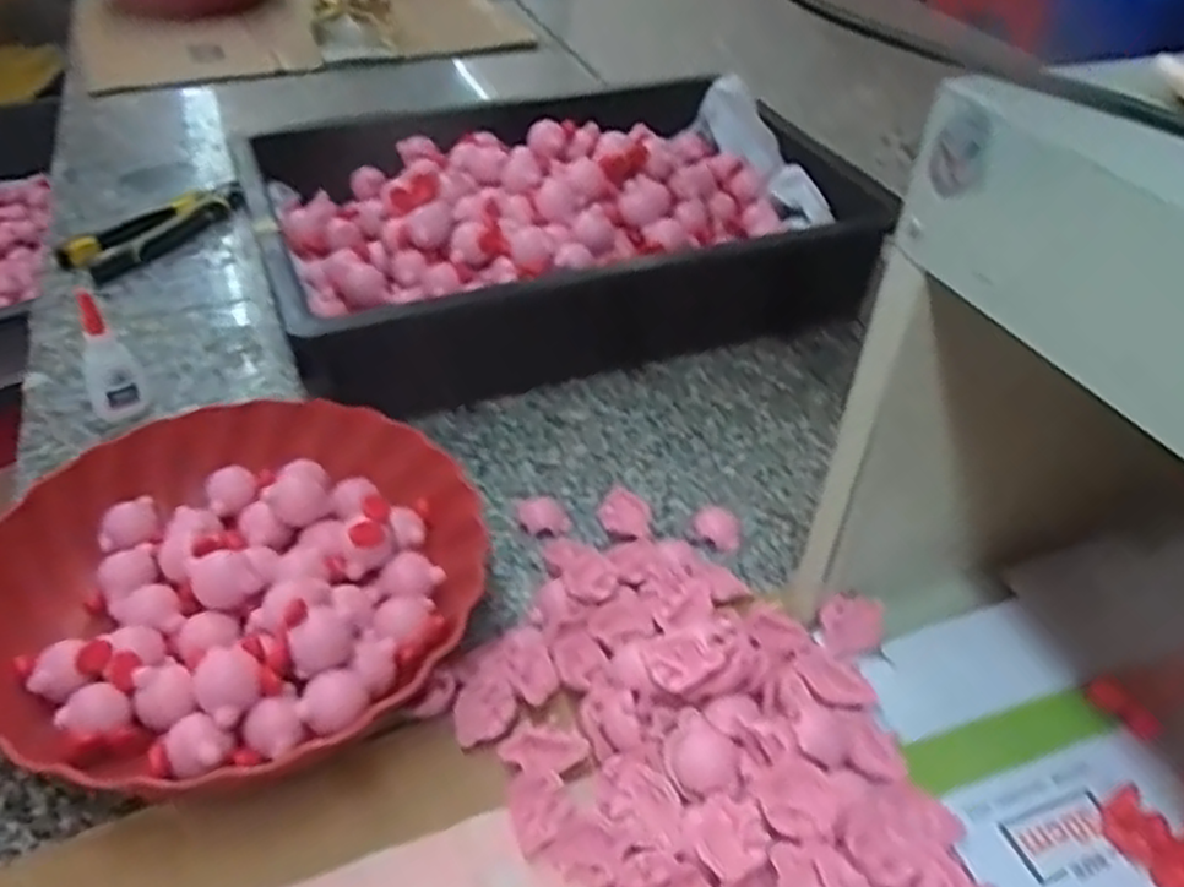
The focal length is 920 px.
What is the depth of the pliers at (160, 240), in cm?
79.3
